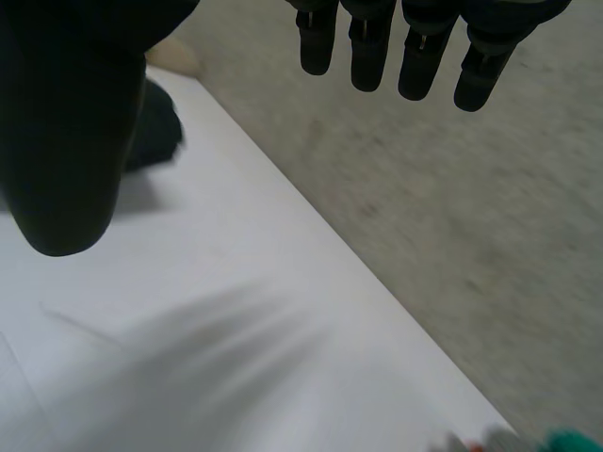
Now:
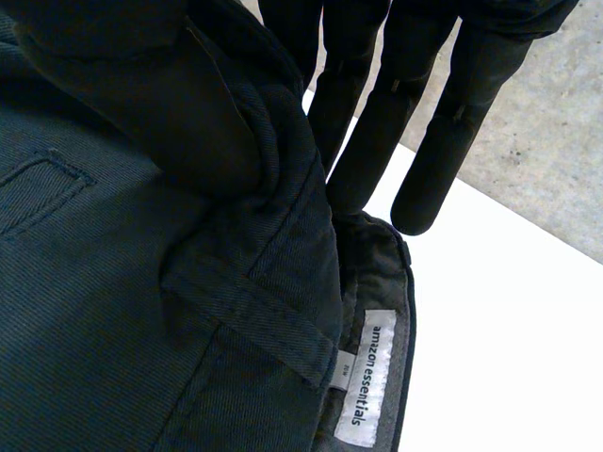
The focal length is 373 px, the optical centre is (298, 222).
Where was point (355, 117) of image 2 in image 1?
[245, 133]
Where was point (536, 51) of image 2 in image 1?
[389, 120]
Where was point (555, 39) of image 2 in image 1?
[403, 115]
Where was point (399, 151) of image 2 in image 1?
[270, 170]
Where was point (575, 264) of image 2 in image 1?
[377, 297]
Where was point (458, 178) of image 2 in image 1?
[314, 208]
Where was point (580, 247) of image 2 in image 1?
[391, 288]
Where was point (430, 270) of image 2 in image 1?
[220, 251]
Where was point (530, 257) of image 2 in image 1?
[336, 279]
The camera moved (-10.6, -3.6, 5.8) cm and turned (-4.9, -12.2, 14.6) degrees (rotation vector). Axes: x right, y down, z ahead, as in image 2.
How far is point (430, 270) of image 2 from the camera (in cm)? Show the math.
Same point in image 1: (220, 251)
Lens distortion: small
With the camera's turn undone = (220, 251) rotated by (4.9, 12.2, -14.6) degrees = (305, 227)
Parallax in x = 305 - 430 = -125 px
Pixels from centre = 305 - 298 = 7 px
Depth = (focal length * move right - pixels from centre * move ahead) / parallax = (373 * (-10.6) - 7 * 5.8) / (-125) = (-3953.8 - 40.6) / (-125) = -3994.4 / (-125) = 32.0 cm
